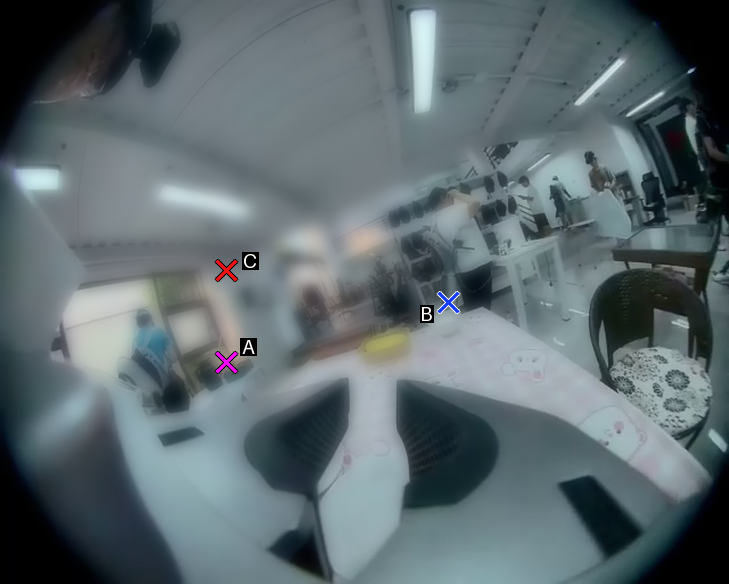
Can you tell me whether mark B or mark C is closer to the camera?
mark B
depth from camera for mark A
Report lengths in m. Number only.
2.69
